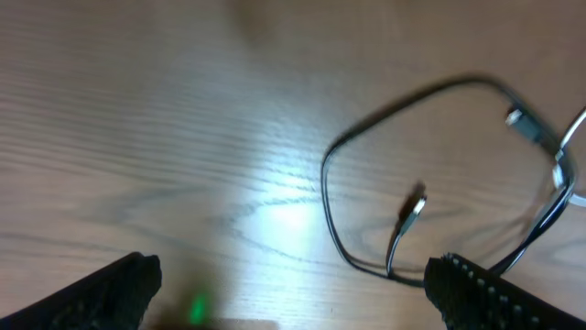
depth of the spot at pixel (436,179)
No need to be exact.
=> 9 in
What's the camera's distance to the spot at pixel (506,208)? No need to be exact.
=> 10 in
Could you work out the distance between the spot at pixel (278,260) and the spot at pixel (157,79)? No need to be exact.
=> 7 in
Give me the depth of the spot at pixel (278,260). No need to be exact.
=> 11 in
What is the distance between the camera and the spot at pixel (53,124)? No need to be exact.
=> 8 in
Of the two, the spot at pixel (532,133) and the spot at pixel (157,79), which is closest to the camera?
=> The spot at pixel (157,79)
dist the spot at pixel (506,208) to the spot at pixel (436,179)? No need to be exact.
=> 3 in
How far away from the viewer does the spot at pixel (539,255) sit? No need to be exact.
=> 11 in
